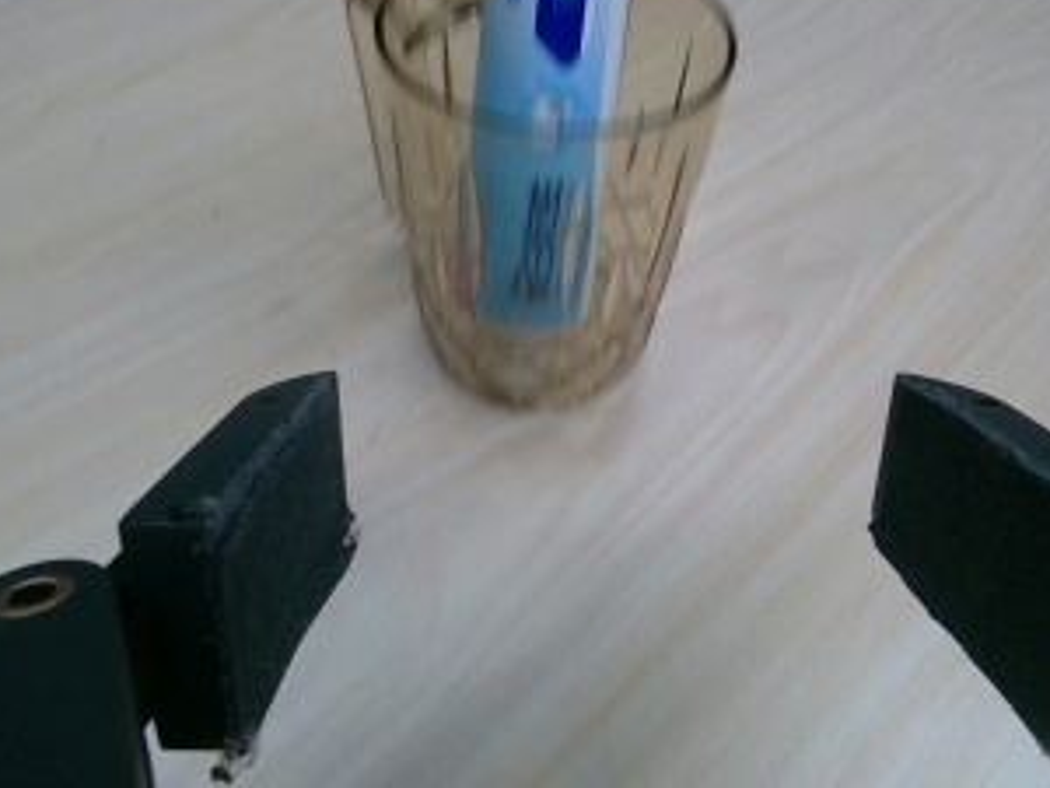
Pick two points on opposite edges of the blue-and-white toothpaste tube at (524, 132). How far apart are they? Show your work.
Physical size: about 2.5 cm
Edge pixels: (477, 126), (599, 142)
Apparent size = sqrt((599 - 477)^2 + (142 - 126)^2) = 123 px
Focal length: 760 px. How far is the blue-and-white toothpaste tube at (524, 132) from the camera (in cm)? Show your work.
Distance from the camera = focal length * physical size / apparent size = 760 * 2.5 / 123 = 15.4 cm
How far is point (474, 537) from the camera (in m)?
0.199
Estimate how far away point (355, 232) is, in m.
0.261
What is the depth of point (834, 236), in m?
0.272
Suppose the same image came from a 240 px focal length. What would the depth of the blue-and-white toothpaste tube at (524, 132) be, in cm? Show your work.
Distance from the camera = focal length * physical size / apparent size = 240 * 2.5 / 123 = 4.9 cm
